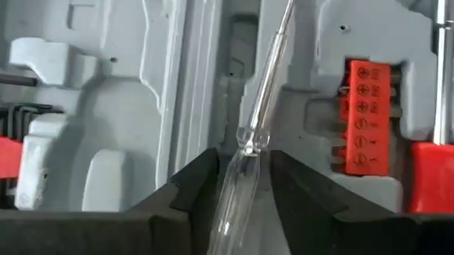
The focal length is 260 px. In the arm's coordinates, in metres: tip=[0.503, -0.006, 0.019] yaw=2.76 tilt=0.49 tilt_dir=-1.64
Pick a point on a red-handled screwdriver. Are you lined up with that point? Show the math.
Red-handled screwdriver: pixel (439, 172)
Spot straight below the gripper: (244, 160)
Offset right in the image ≈ 0.073 m
Offset up in the image ≈ -0.004 m
Image right, in the arm's axes = (cos(yaw), sin(yaw)) = (cos(2.76), sin(2.76)) = (-0.928, 0.372)
Image up, in the arm's axes = (-sin(yaw), cos(yaw)) = (-0.372, -0.928)
Move = offset right × image right + offset up × image up = 0.073 × (-0.928, 0.372) + (-0.004) × (-0.372, -0.928) = (-0.066, 0.031) m
Target = tip + move = (0.503, -0.006) + (-0.066, 0.031) = (0.437, 0.025) m
Distance to move = √((-0.066)² + 0.031²) = 0.073 m
Lined up (within 0.02 m)? 0.073 ≥ 0.02, so no
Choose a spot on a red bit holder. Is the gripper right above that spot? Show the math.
Red bit holder: pixel (364, 122)
Spot straight below the gripper: (244, 160)
Offset right in the image ≈ 0.048 m
Offset up in the image ≈ 0.015 m
Image right, in the arm's axes = (cos(yaw), sin(yaw)) = (cos(2.76), sin(2.76)) = (-0.928, 0.372)
Image up, in the arm's axes = (-sin(yaw), cos(yaw)) = (-0.372, -0.928)
Move = offset right × image right + offset up × image up = 0.048 × (-0.928, 0.372) + 0.015 × (-0.372, -0.928) = (-0.050, 0.004) m
Target = tip + move = (0.503, -0.006) + (-0.050, 0.004) = (0.453, -0.002) m
Distance to move = √((-0.050)² + 0.004²) = 0.050 m
Lined up (within 0.02 m)? 0.050 ≥ 0.02, so no
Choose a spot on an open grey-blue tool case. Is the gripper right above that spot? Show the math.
Open grey-blue tool case: pixel (102, 90)
Spot straight below the gripper: (244, 160)
Offset right in the image ≈ -0.069 m
Offset up in the image ≈ 0.034 m
Image right, in the arm's axes = (cos(yaw), sin(yaw)) = (cos(2.76), sin(2.76)) = (-0.928, 0.372)
Image up, in the arm's axes = (-sin(yaw), cos(yaw)) = (-0.372, -0.928)
Move = offset right × image right + offset up × image up = -0.069 × (-0.928, 0.372) + 0.034 × (-0.372, -0.928) = (0.051, -0.057) m
Target = tip + move = (0.503, -0.006) + (0.051, -0.057) = (0.554, -0.063) m
Distance to move = √(0.051² + (-0.057)²) = 0.076 m
Lined up (within 0.02 m)? 0.076 ≥ 0.02, so no
